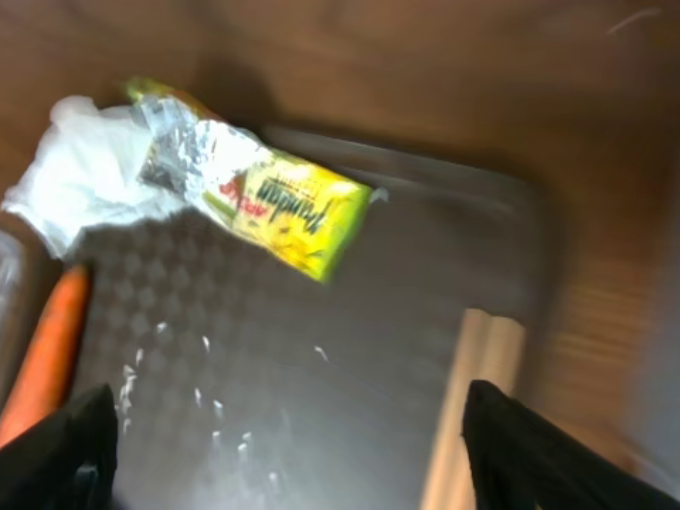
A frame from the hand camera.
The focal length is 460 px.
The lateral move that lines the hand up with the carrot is 15.5 centimetres left.
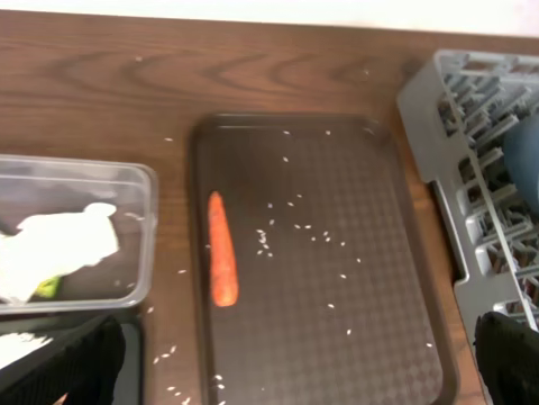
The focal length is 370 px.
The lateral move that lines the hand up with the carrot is 8.2 centimetres left.
